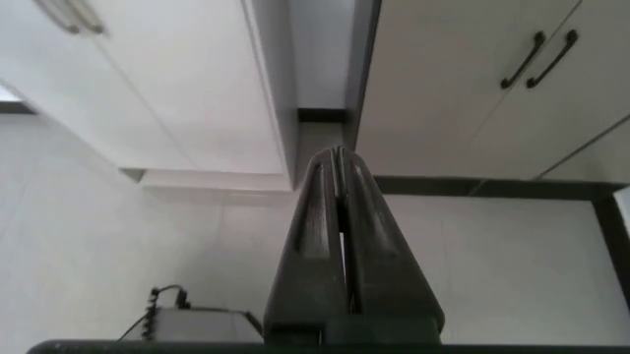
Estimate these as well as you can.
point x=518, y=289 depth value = 1048 millimetres.
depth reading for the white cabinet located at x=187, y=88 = 771 millimetres.
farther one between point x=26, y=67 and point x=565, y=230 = Point x=565, y=230.
